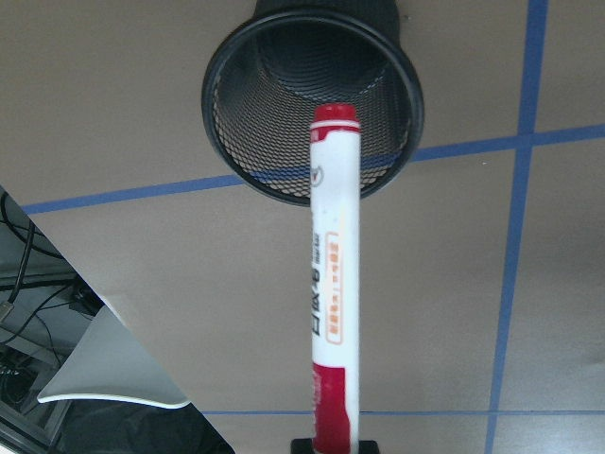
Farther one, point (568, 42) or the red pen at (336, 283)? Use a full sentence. Of point (568, 42) and the red pen at (336, 283), the more distant from the viewpoint is point (568, 42).
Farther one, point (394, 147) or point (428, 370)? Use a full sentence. Of point (394, 147) and point (428, 370), the more distant from the viewpoint is point (428, 370).
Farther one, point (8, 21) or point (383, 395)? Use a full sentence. Of point (8, 21) and point (383, 395), the more distant from the viewpoint is point (383, 395).
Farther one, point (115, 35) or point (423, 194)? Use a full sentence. Of point (115, 35) and point (423, 194), the more distant from the viewpoint is point (423, 194).
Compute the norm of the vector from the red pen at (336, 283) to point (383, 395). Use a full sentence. The distance from the red pen at (336, 283) to point (383, 395) is 47.3 cm.
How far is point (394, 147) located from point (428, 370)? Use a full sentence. As the crow flies, point (394, 147) to point (428, 370) is 36.5 cm.
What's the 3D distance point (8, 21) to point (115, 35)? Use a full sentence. As the crow flies, point (8, 21) to point (115, 35) is 6.8 cm.
